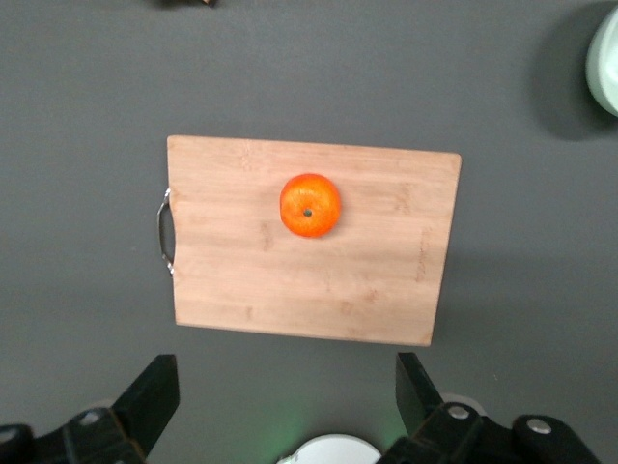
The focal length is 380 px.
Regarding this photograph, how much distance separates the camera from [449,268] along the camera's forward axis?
45.8 centimetres

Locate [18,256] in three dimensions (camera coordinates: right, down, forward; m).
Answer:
(-0.383, 0.027, 0.484)

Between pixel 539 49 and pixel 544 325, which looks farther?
pixel 544 325

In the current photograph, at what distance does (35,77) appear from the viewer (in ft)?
1.39

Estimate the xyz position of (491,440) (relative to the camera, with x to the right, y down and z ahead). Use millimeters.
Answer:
(49, 55, 100)

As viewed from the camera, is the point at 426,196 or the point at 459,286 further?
the point at 459,286

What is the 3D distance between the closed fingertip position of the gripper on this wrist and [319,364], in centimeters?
35.6

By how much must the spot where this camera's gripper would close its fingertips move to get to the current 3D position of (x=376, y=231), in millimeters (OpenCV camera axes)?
(85, -68, 274)

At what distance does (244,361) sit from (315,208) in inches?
9.99

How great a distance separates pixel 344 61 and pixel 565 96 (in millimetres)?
242

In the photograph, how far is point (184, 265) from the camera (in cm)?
46.5

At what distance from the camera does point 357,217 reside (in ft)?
1.43

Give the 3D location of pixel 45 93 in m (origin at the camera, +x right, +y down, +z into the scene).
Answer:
(-0.307, -0.165, 0.428)

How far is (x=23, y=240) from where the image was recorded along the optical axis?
1.567 ft

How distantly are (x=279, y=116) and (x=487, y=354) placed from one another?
1.303 ft

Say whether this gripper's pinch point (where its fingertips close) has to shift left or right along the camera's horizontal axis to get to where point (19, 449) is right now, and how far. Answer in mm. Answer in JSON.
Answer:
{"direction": "left", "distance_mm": 63}

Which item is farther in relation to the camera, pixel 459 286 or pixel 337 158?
pixel 459 286

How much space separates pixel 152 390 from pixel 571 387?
559 millimetres

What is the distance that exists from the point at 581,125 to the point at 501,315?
0.24 metres

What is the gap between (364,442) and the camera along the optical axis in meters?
0.53

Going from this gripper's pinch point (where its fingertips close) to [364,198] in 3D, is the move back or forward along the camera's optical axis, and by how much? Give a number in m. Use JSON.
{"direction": "forward", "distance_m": 0.264}

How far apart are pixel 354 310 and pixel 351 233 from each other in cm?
10.0

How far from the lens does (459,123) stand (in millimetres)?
413

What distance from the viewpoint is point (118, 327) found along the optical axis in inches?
19.86

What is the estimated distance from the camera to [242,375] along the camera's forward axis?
0.51m
